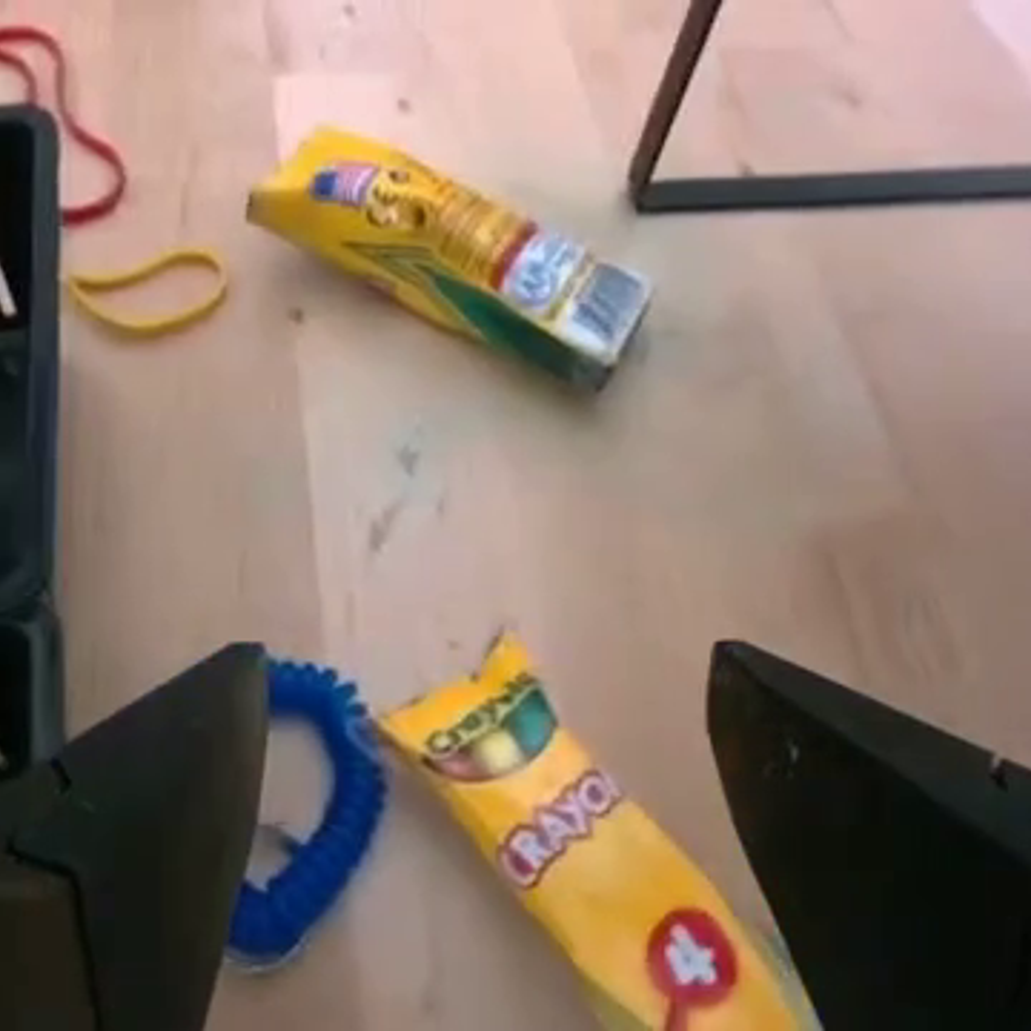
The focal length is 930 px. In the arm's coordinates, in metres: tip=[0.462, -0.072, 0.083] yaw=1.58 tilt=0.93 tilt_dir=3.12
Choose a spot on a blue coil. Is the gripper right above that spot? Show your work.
Blue coil: at (307, 803)
Where the gripper would land: (445, 803)
Error right in the picture ≈ -0.024 m
Error up in the picture ≈ 0.006 m
Picture right, in the arm's axes = (cos(yaw), sin(yaw)) = (cos(1.58), sin(1.58)) = (-0.009, 1.000)
Picture up, in the arm's axes = (-sin(yaw), cos(yaw)) = (-1.000, -0.009)
Move = error right × picture right + error up × picture up = -0.024 × (-0.009, 1.000) + 0.006 × (-1.000, -0.009) = (-0.006, -0.024) m
Goal = tip + move = (0.462, -0.072) + (-0.006, -0.024) = (0.456, -0.096) m
Distance to move = √((-0.006)² + (-0.024)²) = 0.025 m
Lined up (within 0.02 m)? 0.025 ≥ 0.02, so no
